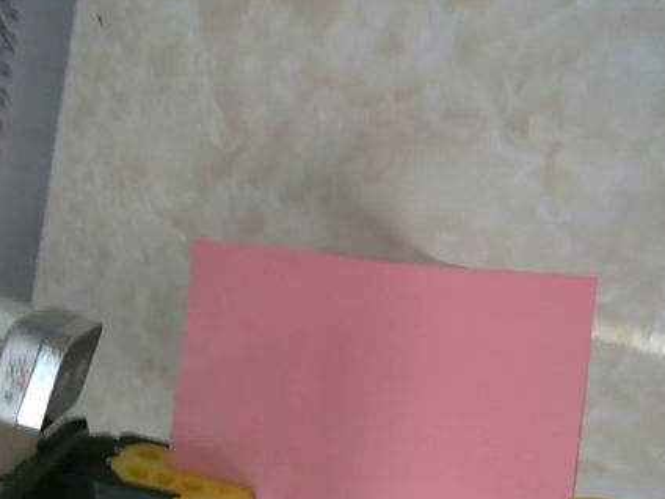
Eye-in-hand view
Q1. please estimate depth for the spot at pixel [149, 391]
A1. approximately 47.4 cm

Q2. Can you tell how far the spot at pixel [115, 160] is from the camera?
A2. approximately 56.8 cm

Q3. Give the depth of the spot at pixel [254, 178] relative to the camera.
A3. approximately 40.8 cm

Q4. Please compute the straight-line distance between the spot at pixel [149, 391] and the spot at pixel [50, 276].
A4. approximately 24.1 cm

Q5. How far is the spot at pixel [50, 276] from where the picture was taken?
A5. approximately 64.9 cm

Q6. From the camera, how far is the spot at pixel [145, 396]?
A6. approximately 47.9 cm

